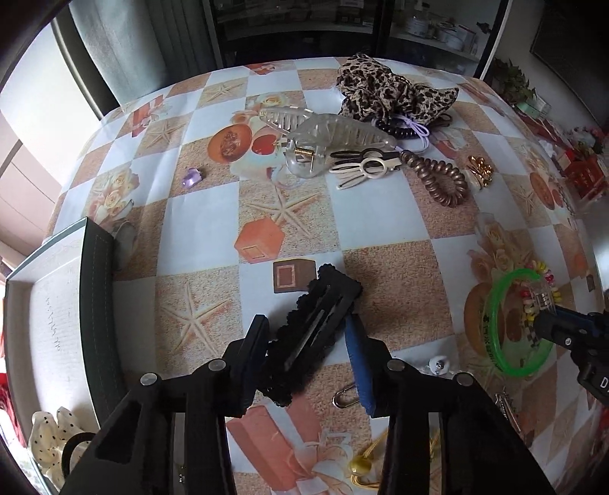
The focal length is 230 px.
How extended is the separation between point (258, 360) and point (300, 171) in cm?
12.5

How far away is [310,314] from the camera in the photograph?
12.0 cm

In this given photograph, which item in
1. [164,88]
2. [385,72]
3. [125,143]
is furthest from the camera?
[164,88]

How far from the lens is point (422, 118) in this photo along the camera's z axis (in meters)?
0.161

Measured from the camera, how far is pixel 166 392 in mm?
62

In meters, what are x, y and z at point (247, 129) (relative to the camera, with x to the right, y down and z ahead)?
(-0.054, -0.117, 0.183)

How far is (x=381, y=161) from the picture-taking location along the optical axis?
157 millimetres

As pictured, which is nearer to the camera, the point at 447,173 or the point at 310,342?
the point at 310,342

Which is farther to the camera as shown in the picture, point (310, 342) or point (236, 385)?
point (310, 342)

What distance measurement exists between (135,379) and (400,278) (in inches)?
7.26

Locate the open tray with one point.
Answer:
[57,323]

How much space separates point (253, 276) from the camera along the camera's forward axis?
0.135 m

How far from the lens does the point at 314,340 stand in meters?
0.115

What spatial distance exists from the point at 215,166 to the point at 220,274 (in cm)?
9.2

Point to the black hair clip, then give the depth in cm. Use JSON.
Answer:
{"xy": [312, 334], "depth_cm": 11.7}

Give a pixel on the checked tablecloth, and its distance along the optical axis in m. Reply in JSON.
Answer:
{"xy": [380, 213], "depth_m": 0.150}

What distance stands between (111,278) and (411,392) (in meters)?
0.197

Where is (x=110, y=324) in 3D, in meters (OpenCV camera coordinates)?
(-0.136, 0.045, 0.115)

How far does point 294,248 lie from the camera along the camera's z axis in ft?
0.462

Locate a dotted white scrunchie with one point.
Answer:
(50, 437)

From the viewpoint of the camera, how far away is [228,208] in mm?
152
